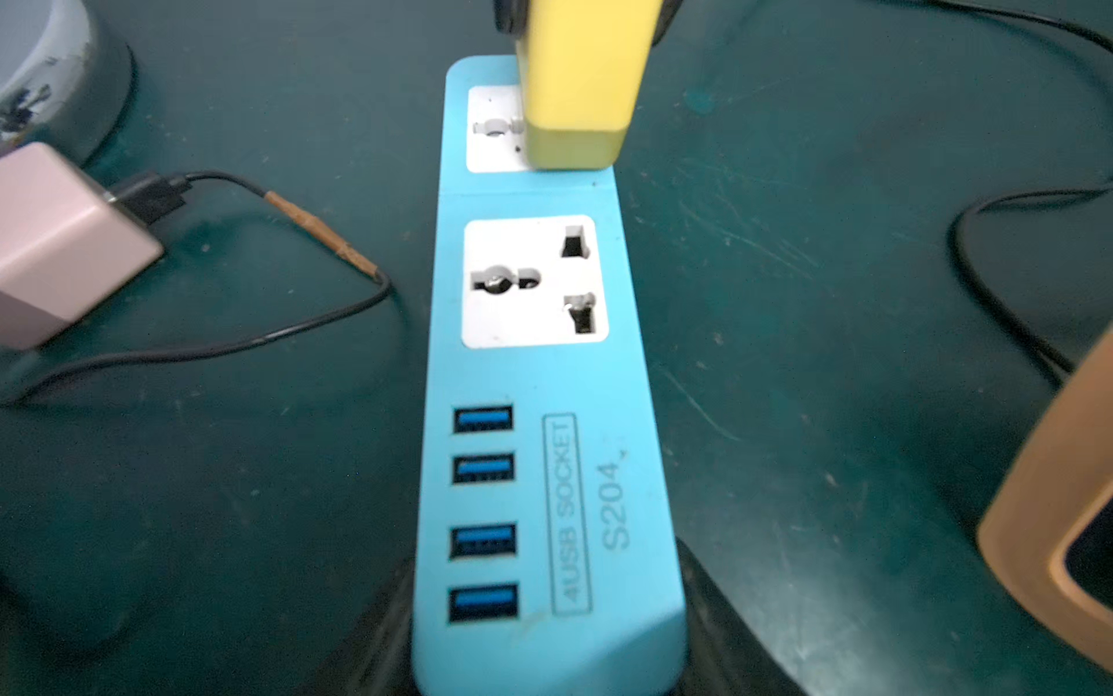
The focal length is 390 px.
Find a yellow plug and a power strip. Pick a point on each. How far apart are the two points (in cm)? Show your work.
Yellow plug: pixel (585, 42), depth ≈ 7.3 cm
Power strip: pixel (550, 590), depth ≈ 6.7 cm
Difference across the image ≈ 9.3 cm
Depth difference = 7.3 - 6.7 = 0.6 cm
Total distance = √(difference across the image² + depth difference²) = √(9.3² + 0.6²) = 9.3 cm
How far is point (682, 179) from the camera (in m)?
0.14
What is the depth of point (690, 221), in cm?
13.5
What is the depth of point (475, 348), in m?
0.08
